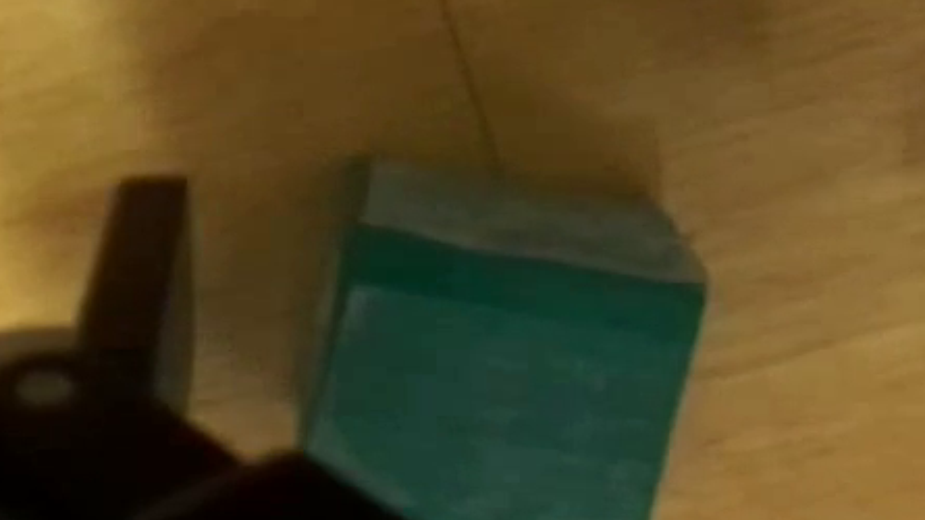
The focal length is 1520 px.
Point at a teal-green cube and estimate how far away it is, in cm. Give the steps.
Location: (516, 294)
Edge pixels: (320, 323), (676, 407)
Apparent span = √((676 - 320)² + (407 - 323)²) = 366 px
True span ≈ 4.0 cm
Distance = focal length · true span / apparent span = 1520 · 4.0 / 366 = 16.6 cm
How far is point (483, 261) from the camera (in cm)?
16.4
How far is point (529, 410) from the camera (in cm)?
16.7
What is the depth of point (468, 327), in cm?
16.5
